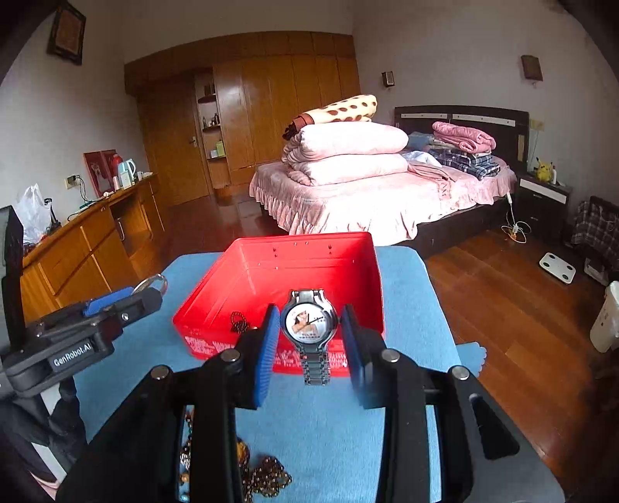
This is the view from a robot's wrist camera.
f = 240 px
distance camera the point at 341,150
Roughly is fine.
44 inches.

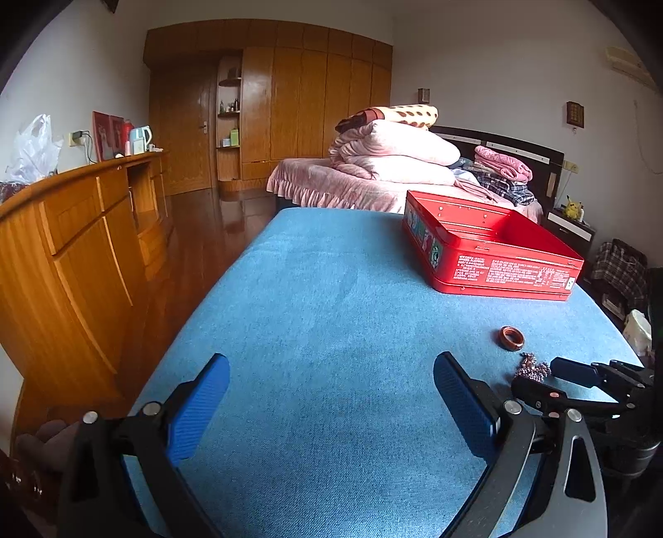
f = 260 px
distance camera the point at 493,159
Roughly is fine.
58 inches.

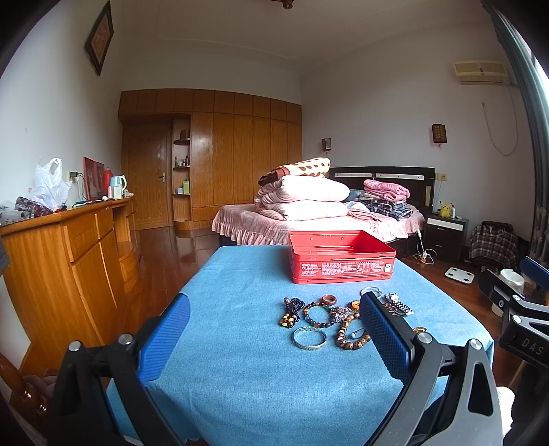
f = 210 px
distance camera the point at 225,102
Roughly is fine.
129 inches.

